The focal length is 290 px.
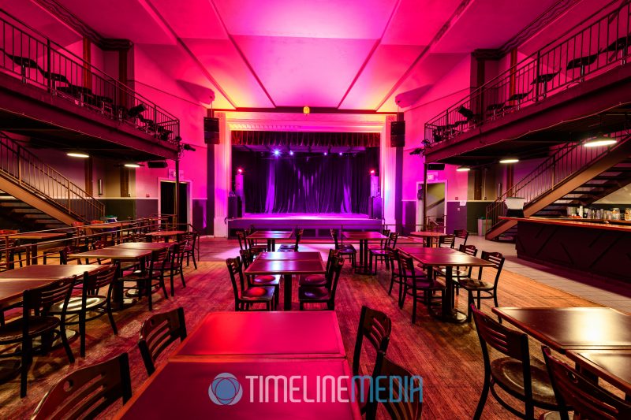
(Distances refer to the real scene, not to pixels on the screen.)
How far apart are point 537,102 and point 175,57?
9.41m

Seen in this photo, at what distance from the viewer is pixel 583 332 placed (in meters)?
1.66

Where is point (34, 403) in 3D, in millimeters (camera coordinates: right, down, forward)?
(-2059, 1421, 2148)

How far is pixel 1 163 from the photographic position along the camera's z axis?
784cm

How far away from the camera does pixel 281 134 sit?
39.0 ft

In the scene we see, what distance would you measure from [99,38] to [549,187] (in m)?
14.9

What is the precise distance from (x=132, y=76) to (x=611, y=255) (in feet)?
40.6

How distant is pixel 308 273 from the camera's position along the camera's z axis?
293cm

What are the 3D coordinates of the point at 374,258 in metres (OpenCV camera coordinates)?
(1.54, 1.28, 7.69)

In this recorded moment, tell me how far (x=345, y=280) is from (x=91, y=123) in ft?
18.9

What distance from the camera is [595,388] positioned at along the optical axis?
3.82 ft

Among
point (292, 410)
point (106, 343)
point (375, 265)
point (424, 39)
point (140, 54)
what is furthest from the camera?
point (140, 54)

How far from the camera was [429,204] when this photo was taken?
13859 mm

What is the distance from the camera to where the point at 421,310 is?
4.00 meters

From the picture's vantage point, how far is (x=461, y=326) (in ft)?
11.6

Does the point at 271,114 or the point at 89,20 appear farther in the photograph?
the point at 271,114

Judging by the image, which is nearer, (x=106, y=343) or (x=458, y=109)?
(x=106, y=343)

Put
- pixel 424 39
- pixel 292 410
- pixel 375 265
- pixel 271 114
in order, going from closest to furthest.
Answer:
pixel 292 410, pixel 375 265, pixel 424 39, pixel 271 114

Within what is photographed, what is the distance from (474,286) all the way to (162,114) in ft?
33.7

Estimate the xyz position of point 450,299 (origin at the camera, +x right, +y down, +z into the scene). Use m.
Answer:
(1.77, 1.17, 3.84)

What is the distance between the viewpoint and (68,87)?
22.6ft

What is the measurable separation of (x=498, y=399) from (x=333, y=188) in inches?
606

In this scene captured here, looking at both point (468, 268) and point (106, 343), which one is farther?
point (468, 268)
